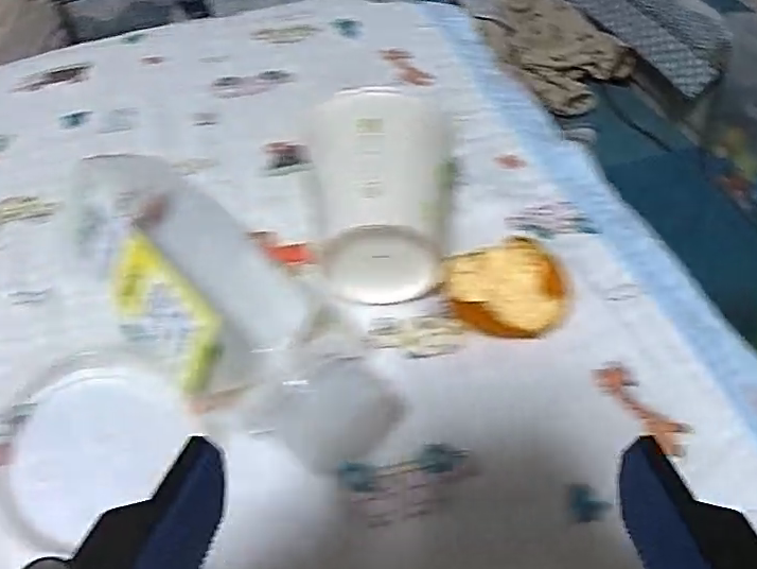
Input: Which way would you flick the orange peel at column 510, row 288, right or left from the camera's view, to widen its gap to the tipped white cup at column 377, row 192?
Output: right
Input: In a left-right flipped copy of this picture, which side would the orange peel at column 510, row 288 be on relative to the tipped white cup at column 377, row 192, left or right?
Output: left
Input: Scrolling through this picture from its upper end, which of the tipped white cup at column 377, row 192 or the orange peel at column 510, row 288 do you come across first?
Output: the tipped white cup
